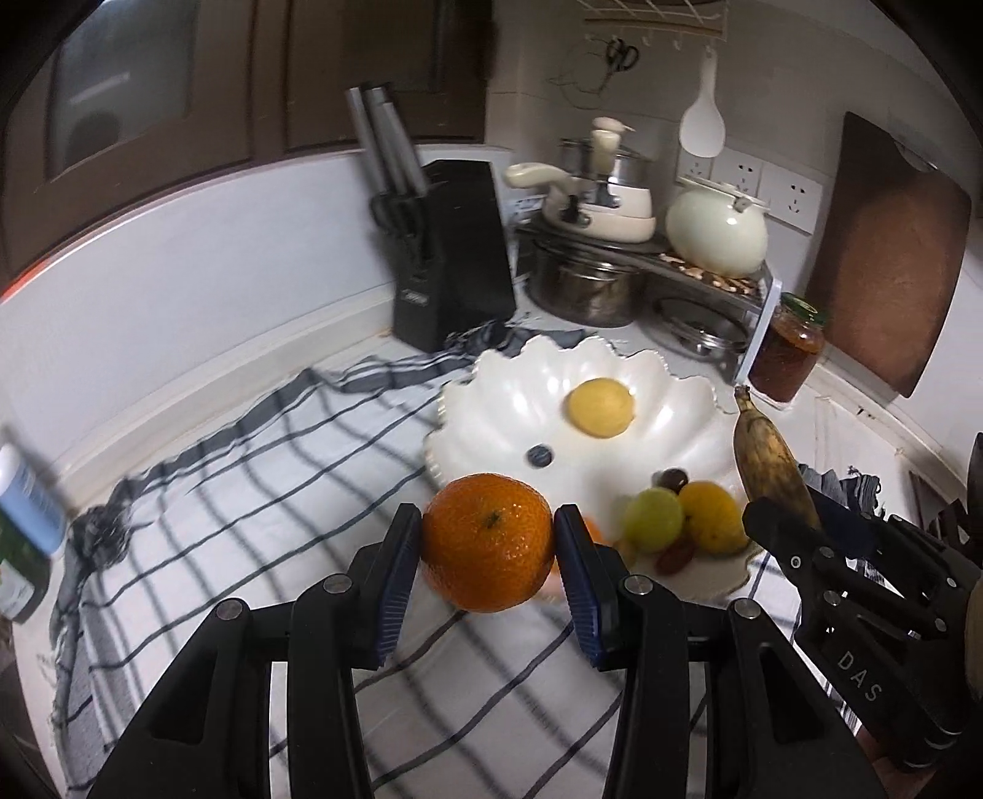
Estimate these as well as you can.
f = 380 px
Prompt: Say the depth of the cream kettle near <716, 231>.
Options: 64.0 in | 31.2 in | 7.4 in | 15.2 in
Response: 15.2 in

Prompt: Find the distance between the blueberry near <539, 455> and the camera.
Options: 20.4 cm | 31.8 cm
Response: 31.8 cm

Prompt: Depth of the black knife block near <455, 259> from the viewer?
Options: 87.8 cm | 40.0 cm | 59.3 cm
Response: 40.0 cm

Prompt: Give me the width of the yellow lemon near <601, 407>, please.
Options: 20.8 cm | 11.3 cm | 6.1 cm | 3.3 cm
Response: 6.1 cm

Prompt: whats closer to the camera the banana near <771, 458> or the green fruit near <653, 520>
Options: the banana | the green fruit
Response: the banana

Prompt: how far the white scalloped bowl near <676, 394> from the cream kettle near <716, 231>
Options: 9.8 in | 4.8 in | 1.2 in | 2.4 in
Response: 9.8 in

